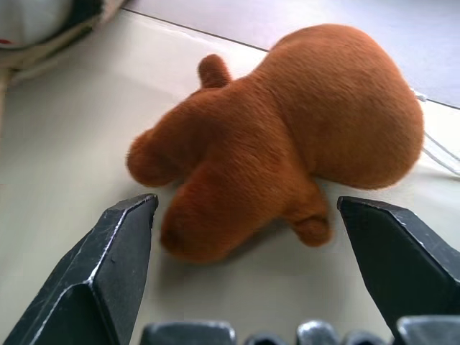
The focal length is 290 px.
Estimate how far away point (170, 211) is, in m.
0.10
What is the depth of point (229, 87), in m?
0.10
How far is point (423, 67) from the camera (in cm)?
15.0
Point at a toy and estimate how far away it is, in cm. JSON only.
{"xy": [287, 136], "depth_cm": 9.1}
